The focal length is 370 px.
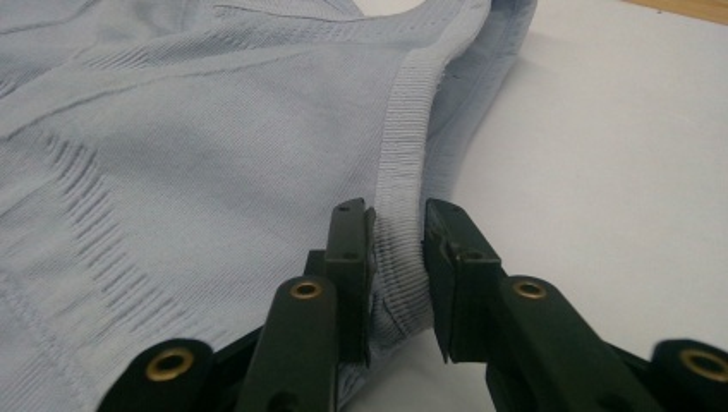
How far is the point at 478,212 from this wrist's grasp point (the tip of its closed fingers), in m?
0.055

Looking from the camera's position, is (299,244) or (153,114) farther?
(153,114)

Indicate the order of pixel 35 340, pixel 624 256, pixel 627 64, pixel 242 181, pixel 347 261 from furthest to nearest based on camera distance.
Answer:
pixel 627 64, pixel 242 181, pixel 624 256, pixel 35 340, pixel 347 261

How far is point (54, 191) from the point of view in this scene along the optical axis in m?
0.168

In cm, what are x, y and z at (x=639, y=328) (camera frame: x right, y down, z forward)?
(9.1, 4.0, 12.2)

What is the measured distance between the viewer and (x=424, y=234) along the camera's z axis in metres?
0.102

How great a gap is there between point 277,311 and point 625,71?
0.234 metres

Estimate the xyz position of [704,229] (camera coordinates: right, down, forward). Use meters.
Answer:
(0.132, 0.009, 0.144)

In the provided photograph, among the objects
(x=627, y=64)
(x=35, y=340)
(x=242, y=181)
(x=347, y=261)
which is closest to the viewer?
(x=347, y=261)

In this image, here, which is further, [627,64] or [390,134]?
[627,64]

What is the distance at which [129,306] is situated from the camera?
0.119 m

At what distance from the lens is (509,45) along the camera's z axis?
0.206 metres

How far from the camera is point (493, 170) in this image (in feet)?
0.541

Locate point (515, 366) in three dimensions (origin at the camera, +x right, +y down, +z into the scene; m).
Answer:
(0.026, 0.027, 0.062)

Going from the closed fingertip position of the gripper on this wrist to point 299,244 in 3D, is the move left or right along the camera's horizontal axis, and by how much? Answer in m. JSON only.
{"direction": "left", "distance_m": 0.032}

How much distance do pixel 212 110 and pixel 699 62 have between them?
0.266 metres

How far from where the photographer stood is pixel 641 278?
13.2 cm

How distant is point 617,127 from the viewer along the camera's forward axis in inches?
7.05

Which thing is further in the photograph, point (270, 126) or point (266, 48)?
point (266, 48)

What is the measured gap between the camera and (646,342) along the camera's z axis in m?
0.119

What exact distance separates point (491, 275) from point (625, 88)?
184 millimetres

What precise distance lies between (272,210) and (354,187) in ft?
0.114

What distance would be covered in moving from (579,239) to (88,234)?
19.5 centimetres

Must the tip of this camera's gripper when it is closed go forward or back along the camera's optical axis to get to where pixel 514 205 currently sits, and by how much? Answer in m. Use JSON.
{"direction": "forward", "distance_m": 0.041}

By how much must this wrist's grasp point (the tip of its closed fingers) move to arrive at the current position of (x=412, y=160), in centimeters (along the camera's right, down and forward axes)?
(0.8, -2.2, 1.1)

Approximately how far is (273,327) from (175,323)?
6.8cm

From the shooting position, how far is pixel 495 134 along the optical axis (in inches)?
7.04
